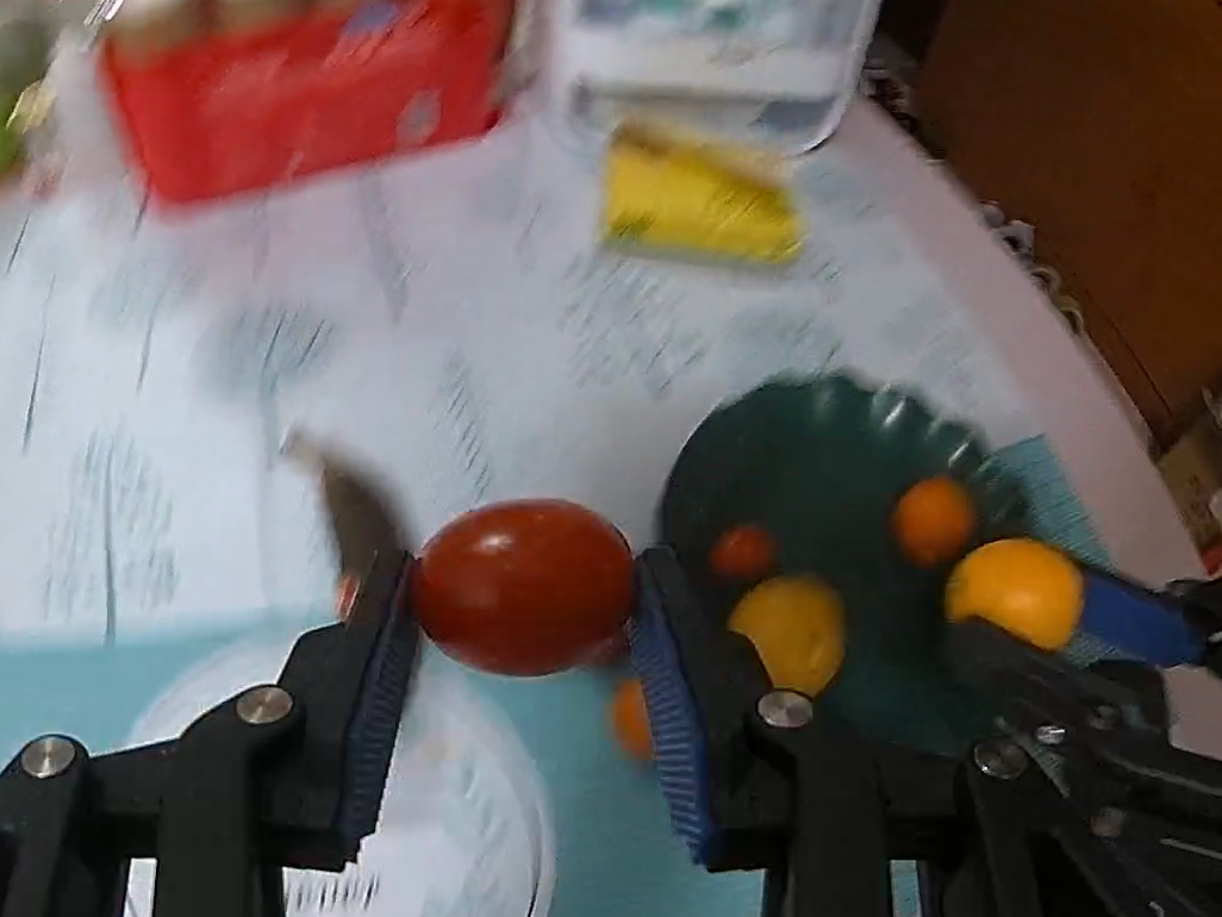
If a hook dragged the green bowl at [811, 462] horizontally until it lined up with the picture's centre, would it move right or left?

Left

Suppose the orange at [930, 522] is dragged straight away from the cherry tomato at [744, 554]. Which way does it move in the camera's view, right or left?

Right

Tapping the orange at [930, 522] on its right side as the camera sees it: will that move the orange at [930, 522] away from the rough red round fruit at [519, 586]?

No

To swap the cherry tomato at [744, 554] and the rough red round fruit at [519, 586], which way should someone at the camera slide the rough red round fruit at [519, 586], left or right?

Right

